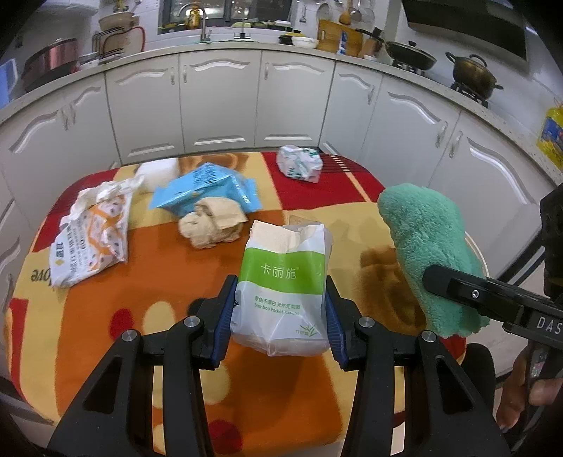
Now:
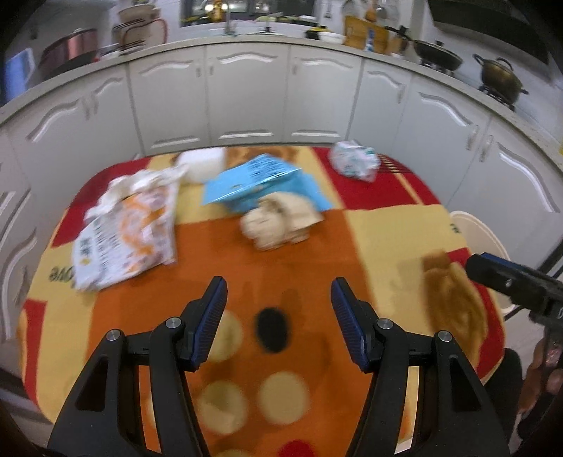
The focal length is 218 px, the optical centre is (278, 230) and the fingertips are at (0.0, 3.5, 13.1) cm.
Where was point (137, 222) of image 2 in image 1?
[99, 227]
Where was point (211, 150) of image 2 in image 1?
[167, 161]
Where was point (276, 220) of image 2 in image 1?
[205, 222]
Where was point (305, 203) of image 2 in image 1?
[234, 205]
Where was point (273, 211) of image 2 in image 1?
[203, 214]
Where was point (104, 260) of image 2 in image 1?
[74, 260]
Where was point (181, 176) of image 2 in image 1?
[138, 185]
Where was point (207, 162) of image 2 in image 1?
[160, 172]
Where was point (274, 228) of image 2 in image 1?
[204, 229]
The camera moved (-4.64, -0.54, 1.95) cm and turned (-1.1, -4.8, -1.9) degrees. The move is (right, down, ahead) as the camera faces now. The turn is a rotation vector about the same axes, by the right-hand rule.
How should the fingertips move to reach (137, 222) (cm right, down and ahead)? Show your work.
In image 1: (99, 227)
Lens distortion: too large to triangulate
Estimated depth: about 16.2 cm
Right of the camera: about -12.4 cm
Down from the camera: about -0.7 cm
From the fingertips = (right, down, depth) - fingertips = (-12.4, -0.7, 16.2) - (0.0, 3.5, 13.1) = (-12.4, -4.2, 3.1) cm
Is that point where the fingertips would close? no
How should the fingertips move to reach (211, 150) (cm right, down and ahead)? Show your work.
In image 1: (167, 161)
Lens distortion: too large to triangulate
Estimated depth: about 24.8 cm
Right of the camera: about -8.3 cm
Down from the camera: about -9.9 cm
From the fingertips = (right, down, depth) - fingertips = (-8.3, -9.9, 24.8) - (0.0, 3.5, 13.1) = (-8.3, -13.4, 11.7) cm
Is that point where the fingertips would close? no
